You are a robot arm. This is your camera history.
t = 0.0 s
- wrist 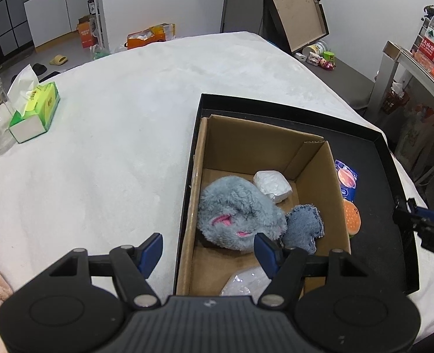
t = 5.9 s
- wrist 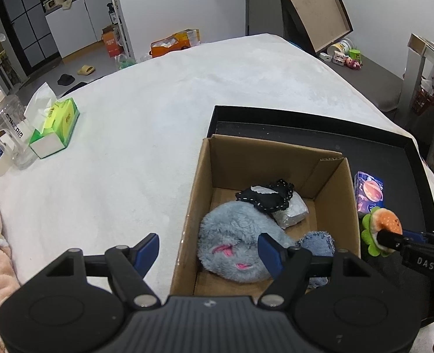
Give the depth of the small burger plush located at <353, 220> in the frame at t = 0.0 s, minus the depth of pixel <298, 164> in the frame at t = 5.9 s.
4.0 cm.
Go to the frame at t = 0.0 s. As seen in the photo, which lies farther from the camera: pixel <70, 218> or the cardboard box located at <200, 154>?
Pixel <70, 218>.
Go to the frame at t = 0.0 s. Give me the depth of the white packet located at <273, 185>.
26.6 cm.
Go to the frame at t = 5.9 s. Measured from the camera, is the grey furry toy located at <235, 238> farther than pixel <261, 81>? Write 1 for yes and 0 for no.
0
